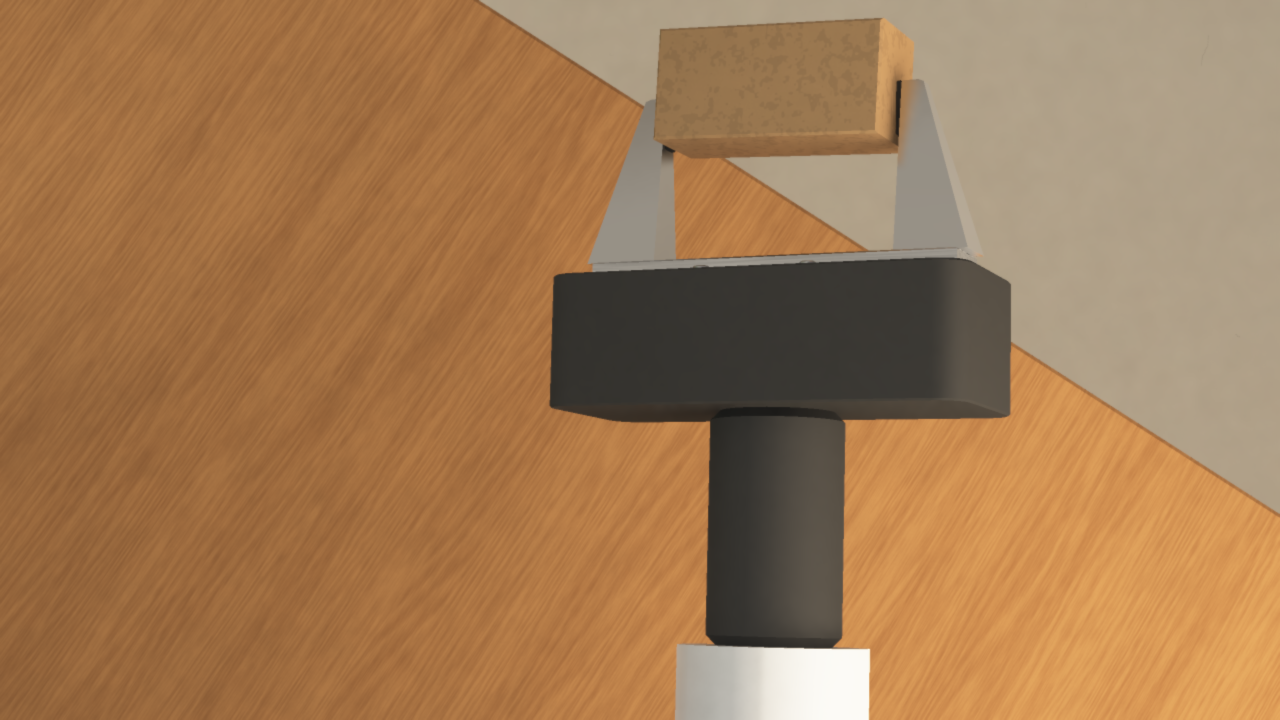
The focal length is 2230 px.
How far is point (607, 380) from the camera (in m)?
0.669
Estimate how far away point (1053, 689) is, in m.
0.879
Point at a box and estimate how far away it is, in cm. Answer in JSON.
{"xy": [781, 88], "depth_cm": 67.1}
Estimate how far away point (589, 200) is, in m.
0.899
